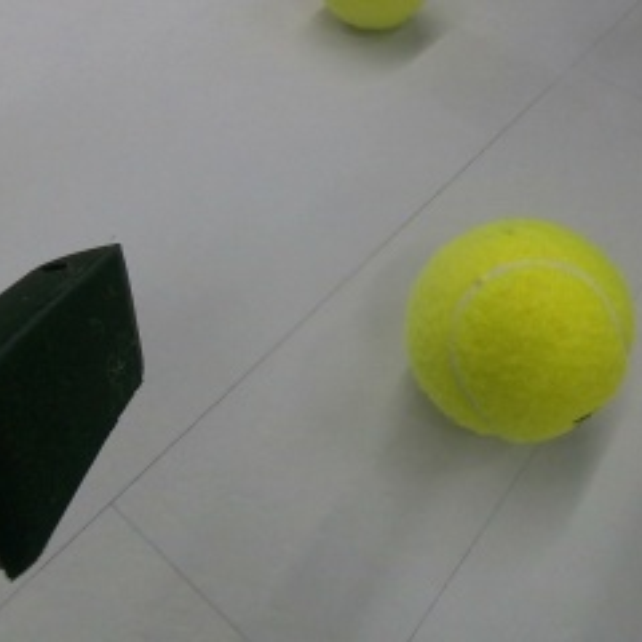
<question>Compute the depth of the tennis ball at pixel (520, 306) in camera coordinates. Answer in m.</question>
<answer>The camera is separated from the tennis ball at pixel (520, 306) by 0.147 m.</answer>
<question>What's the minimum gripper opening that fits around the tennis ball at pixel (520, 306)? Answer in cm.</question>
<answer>The width of the tennis ball at pixel (520, 306) is 6.1 cm.</answer>
